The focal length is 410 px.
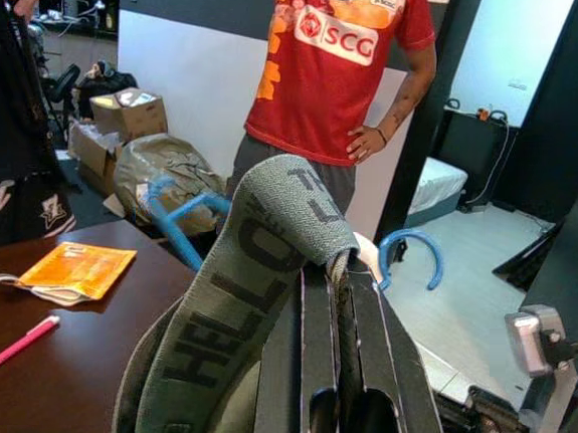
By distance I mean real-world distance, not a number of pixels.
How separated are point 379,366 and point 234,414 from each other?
0.068 m

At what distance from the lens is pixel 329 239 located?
86 millimetres

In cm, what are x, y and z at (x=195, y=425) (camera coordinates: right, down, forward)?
(-2.8, 6.3, 12.4)

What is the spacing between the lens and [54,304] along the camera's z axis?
1.722 feet

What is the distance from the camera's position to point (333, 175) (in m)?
1.155

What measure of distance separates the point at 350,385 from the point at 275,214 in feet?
0.135

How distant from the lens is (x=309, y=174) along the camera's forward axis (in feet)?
0.318

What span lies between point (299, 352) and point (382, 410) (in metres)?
0.016

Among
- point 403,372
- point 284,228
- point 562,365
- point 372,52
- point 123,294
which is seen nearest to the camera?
point 403,372

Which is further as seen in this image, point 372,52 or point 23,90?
point 372,52

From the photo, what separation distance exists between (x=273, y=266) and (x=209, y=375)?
0.041 m

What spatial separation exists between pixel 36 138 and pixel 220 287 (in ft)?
2.435

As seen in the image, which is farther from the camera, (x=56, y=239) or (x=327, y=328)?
(x=56, y=239)

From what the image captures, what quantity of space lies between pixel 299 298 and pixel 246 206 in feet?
0.097

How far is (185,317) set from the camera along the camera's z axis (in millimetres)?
114

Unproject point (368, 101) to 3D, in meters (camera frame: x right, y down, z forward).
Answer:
(0.224, -0.322, 1.139)

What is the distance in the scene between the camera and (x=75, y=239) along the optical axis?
666mm

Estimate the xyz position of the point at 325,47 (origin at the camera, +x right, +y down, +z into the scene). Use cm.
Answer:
(9.4, -43.5, 104.6)

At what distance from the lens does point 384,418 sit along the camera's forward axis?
0.204 feet

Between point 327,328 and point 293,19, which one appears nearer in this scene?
point 327,328

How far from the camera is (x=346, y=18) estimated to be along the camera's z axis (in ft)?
3.324

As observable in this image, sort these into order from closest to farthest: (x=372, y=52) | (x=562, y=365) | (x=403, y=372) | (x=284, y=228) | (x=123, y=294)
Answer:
1. (x=403, y=372)
2. (x=284, y=228)
3. (x=562, y=365)
4. (x=123, y=294)
5. (x=372, y=52)

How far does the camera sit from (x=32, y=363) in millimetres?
438
